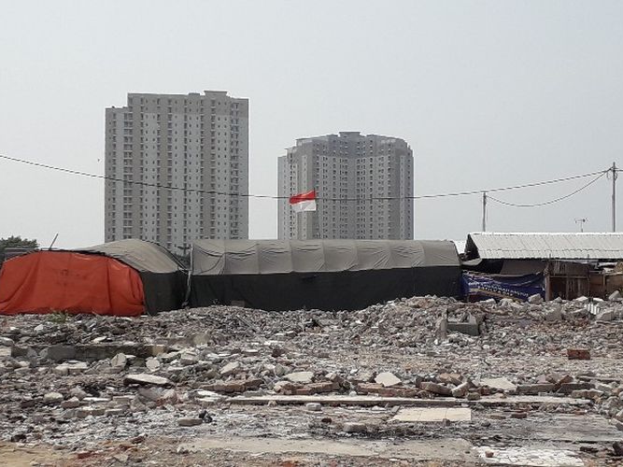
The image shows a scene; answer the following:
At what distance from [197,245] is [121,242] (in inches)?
127

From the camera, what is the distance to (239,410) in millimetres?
9659

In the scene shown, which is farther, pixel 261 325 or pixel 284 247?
pixel 284 247

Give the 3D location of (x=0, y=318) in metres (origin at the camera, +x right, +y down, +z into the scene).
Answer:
(-8.36, 2.30, 22.04)

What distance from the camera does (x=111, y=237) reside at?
46.7 metres

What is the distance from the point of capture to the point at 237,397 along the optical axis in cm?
1049

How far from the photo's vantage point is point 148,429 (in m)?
8.34

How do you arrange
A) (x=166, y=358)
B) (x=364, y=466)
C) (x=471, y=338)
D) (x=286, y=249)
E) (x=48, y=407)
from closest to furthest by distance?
(x=364, y=466) < (x=48, y=407) < (x=166, y=358) < (x=471, y=338) < (x=286, y=249)

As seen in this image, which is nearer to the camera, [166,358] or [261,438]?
[261,438]

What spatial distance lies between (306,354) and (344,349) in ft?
6.41

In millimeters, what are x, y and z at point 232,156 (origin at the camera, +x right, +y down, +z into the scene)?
(-4546, -4412, 47150)

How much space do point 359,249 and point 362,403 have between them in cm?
2018

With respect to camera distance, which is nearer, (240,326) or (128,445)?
(128,445)

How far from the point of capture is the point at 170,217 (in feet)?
156

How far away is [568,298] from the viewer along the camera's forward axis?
1145 inches

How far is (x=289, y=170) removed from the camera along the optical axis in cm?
6057

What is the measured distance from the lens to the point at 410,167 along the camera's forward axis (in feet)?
198

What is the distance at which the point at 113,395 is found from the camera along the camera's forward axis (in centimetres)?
1062

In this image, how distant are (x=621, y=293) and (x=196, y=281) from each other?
14.4 m

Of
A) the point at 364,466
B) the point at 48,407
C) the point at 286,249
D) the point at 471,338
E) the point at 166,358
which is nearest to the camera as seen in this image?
the point at 364,466

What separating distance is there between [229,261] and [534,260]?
502 inches

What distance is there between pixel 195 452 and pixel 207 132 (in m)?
40.7

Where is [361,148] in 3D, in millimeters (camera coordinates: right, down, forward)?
(3734, -6331, 61163)
